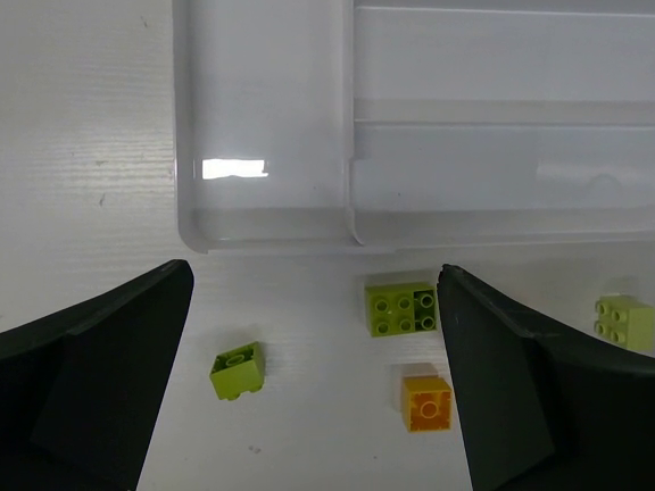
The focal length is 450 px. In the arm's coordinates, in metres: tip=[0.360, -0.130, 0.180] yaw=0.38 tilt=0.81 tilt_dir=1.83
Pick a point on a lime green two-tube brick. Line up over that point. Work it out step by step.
Lime green two-tube brick: at (627, 321)
Going straight down, the gripper lands at: (292, 226)
Gap right in the picture ≈ 0.239 m
Gap up in the picture ≈ -0.067 m
Picture right, in the arm's axes = (cos(yaw), sin(yaw)) = (cos(0.38), sin(0.38)) = (0.929, 0.371)
Picture up, in the arm's axes = (-sin(yaw), cos(yaw)) = (-0.371, 0.929)
Move = gap right × picture right + gap up × picture up = 0.239 × (0.929, 0.371) + (-0.067) × (-0.371, 0.929) = (0.247, 0.026) m
Goal = tip + move = (0.360, -0.130) + (0.247, 0.026) = (0.607, -0.104) m
Length of the move = √(0.247² + 0.026²) = 0.248 m
Lined up already (within 0.02 m)? 0.248 ≥ 0.02, so no
